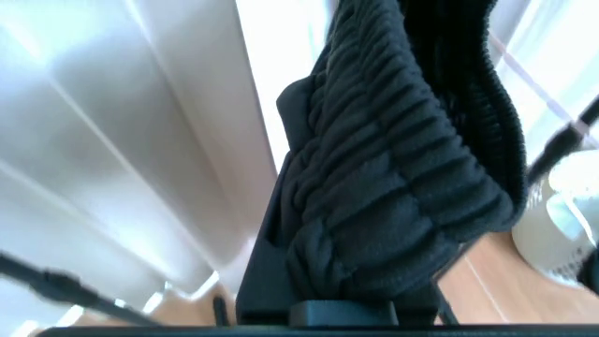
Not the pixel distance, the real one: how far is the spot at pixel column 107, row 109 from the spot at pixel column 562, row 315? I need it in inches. 56.7 inches.
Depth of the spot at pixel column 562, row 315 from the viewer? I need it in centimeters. 103.5 centimeters.
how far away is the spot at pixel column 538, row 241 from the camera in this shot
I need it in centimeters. 102.1 centimeters.
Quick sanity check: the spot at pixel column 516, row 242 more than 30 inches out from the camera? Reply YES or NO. YES.
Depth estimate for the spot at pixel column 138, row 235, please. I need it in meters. 0.730 meters.
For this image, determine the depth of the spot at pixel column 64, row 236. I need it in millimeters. 683 millimeters.
